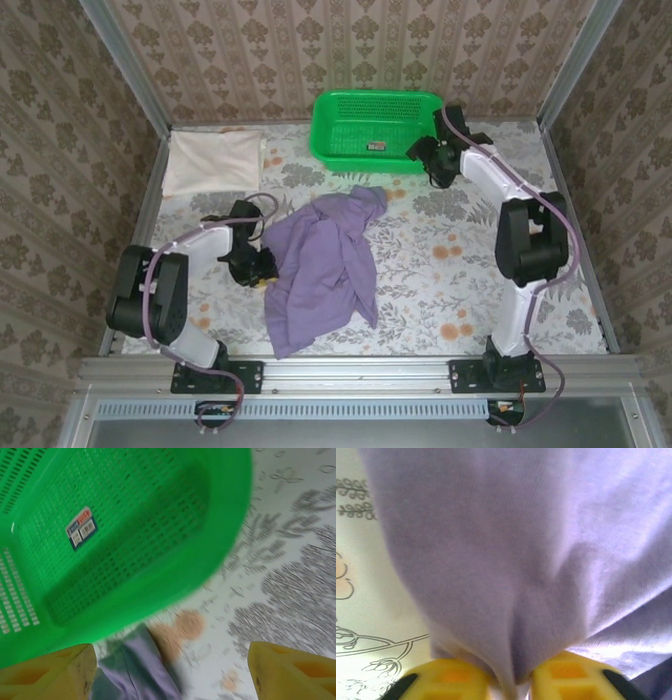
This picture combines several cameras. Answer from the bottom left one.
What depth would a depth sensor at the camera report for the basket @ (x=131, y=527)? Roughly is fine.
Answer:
22 cm.
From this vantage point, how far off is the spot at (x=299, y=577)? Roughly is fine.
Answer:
16 cm.
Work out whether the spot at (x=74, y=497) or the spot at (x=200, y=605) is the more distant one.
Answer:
The spot at (x=74, y=497).
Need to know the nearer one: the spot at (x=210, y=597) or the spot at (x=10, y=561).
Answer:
The spot at (x=210, y=597).
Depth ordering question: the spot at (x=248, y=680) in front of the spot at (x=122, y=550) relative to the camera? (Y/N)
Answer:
Y.
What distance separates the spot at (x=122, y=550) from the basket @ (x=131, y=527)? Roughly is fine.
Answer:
3 cm.
